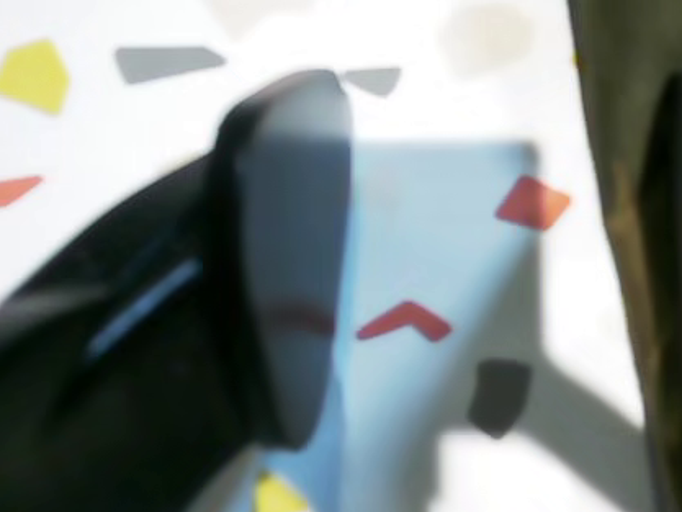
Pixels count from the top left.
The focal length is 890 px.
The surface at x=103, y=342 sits 7.9 centimeters from the camera.
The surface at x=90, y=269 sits 8.4 centimeters from the camera.
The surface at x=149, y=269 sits 8.4 centimeters from the camera.
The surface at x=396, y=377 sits 11.1 centimeters from the camera.
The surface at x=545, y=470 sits 10.4 centimeters from the camera.
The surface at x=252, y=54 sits 11.8 centimeters from the camera.
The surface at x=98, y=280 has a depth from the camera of 8.3 centimeters.
